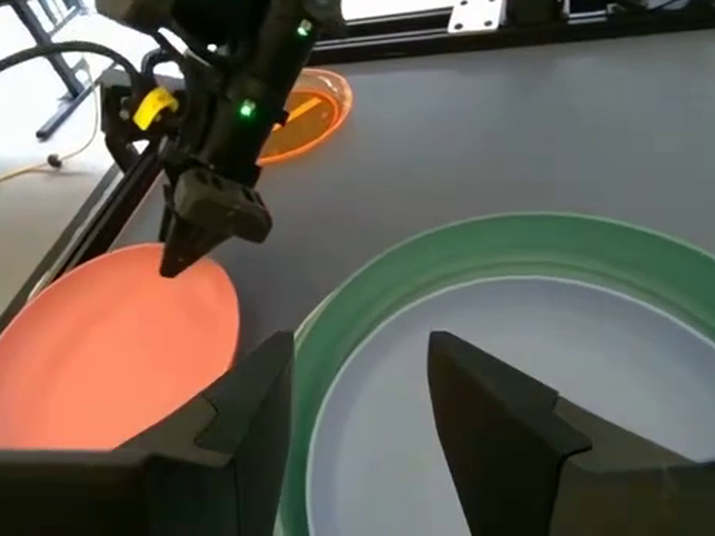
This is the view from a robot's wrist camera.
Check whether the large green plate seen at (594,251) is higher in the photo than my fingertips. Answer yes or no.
Yes.
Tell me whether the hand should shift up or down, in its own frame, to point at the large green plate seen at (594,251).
It's down.
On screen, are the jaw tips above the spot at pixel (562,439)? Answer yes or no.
Yes.
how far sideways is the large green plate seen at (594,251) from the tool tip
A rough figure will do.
I'd say 0.15m right.
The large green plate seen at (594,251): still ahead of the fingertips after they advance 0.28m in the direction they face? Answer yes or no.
no
